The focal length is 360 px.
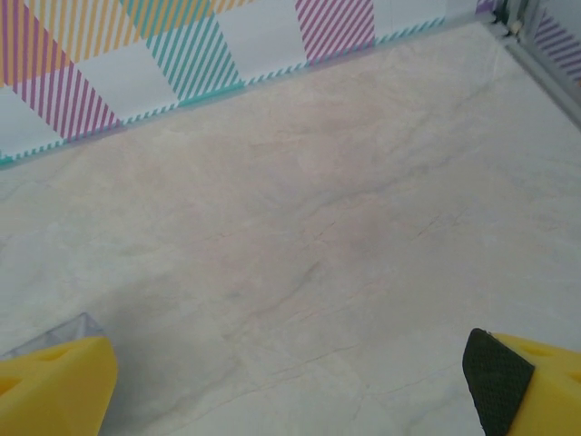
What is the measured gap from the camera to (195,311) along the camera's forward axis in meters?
0.292

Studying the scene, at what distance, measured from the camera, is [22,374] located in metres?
0.070

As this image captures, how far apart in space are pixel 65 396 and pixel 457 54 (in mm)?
438

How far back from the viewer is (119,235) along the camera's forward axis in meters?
0.355

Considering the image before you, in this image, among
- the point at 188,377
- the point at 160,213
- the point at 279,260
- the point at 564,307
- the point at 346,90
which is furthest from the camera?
the point at 346,90

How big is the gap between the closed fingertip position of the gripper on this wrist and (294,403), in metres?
0.171

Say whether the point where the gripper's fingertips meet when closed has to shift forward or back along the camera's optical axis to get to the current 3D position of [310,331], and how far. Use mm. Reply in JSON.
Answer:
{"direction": "forward", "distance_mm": 168}

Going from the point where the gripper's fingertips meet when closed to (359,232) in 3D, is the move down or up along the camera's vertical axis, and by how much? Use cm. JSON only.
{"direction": "up", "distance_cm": 2.4}

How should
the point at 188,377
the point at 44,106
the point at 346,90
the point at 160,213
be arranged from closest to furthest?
the point at 188,377 → the point at 160,213 → the point at 346,90 → the point at 44,106

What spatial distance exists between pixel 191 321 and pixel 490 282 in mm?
227

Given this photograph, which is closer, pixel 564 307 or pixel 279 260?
pixel 564 307

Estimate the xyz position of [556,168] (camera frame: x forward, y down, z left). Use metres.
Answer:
(0.283, -0.041, -0.216)

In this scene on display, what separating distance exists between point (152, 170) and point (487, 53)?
0.378m

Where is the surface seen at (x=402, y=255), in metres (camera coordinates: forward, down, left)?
(0.275, 0.028, -0.090)

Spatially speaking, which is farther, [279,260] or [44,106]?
[44,106]

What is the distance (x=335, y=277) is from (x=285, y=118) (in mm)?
193

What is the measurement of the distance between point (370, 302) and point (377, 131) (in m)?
0.173

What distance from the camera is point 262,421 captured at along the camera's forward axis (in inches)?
9.33

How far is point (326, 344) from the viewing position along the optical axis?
0.254 meters

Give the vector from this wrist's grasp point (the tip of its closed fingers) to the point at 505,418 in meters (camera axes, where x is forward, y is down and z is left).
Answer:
(-0.015, 0.009, -0.047)

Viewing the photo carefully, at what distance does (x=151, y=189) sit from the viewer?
37.9cm

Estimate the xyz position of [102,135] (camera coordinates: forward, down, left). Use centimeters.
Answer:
(46.9, -11.1, 24.4)

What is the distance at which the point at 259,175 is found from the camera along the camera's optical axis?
1.157 feet

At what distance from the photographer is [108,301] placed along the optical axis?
0.318 m

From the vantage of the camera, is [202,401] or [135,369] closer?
[202,401]

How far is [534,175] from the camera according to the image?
11.19 inches

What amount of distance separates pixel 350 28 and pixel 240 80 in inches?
5.83
